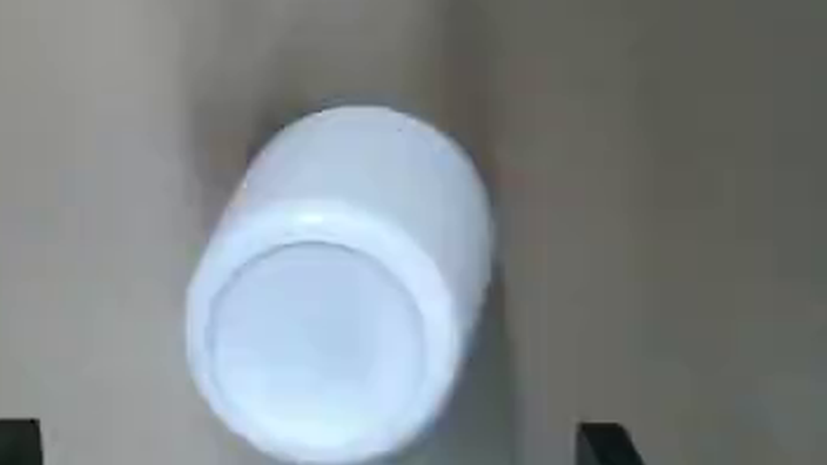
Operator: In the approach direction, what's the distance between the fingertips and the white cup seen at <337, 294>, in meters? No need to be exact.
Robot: About 0.03 m
